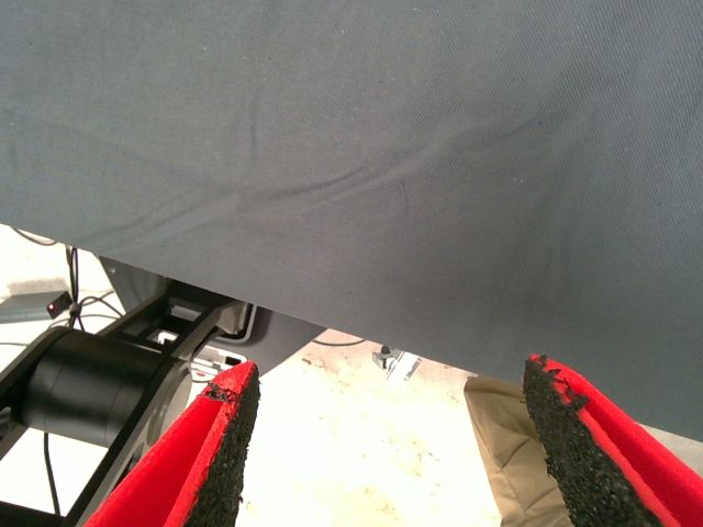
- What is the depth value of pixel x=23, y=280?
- 53.7 inches.
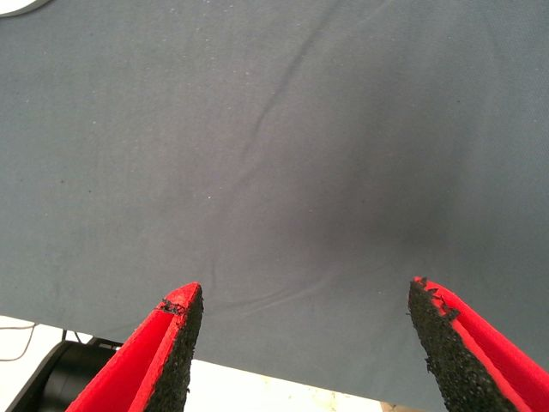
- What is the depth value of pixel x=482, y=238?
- 9.3 inches.
